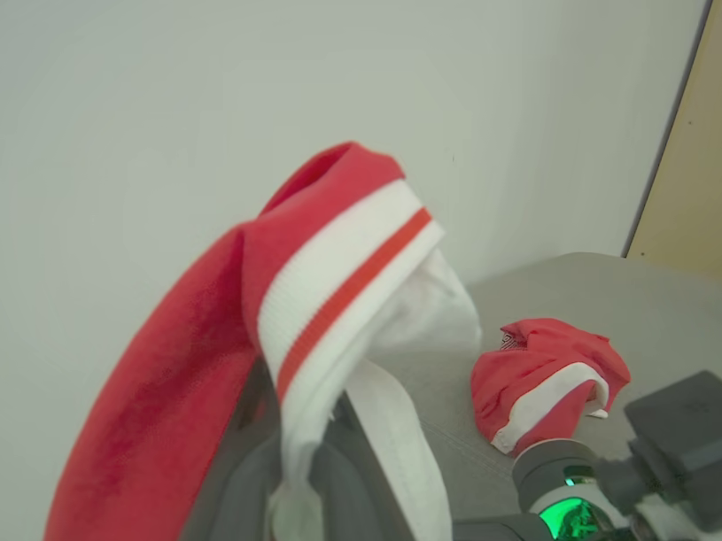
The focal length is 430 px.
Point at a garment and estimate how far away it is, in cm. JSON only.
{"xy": [555, 376], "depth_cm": 42.2}
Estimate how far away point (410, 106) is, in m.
0.657
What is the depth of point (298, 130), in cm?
54.4
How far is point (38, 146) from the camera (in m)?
0.376
